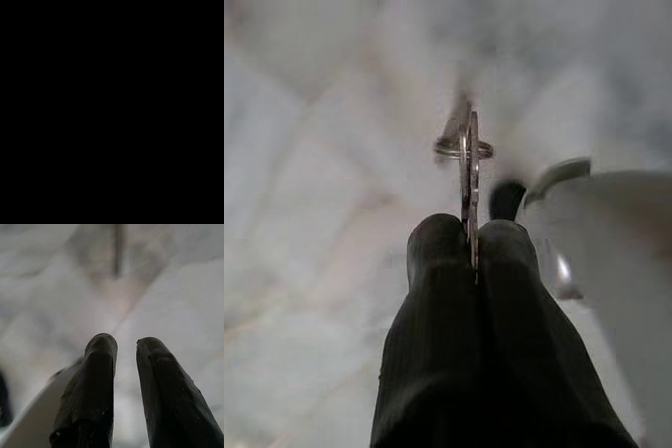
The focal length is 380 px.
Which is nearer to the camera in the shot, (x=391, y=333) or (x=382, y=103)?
(x=391, y=333)

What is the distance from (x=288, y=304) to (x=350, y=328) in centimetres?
13.2

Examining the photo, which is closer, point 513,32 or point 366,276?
point 513,32

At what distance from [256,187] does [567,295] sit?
1.948ft

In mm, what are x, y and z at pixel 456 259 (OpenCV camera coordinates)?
(2, 7, 76)

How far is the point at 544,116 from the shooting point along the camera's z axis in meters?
0.575

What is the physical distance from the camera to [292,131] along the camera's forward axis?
62.1cm

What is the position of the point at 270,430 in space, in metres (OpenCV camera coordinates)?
(-0.397, 0.461, 0.821)

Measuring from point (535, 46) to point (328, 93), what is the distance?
0.327 metres

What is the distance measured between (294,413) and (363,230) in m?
0.474

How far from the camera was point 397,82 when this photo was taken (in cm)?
58.4

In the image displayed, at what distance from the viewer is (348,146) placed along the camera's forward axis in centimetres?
61.4

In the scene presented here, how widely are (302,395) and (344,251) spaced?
369 mm

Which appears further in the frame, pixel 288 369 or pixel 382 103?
pixel 288 369

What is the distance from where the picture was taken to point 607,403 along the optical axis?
0.061m

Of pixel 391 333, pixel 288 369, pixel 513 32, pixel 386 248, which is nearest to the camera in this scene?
pixel 391 333

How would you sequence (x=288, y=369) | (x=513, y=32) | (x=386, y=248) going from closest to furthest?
(x=513, y=32) → (x=386, y=248) → (x=288, y=369)

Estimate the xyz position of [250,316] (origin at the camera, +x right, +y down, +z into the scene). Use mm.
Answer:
(-405, 191, 757)

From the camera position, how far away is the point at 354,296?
2.228ft

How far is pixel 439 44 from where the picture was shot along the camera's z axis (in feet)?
1.858

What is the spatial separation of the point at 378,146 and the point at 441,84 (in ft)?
0.458

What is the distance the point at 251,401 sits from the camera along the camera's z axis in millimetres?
811

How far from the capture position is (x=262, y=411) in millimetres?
813
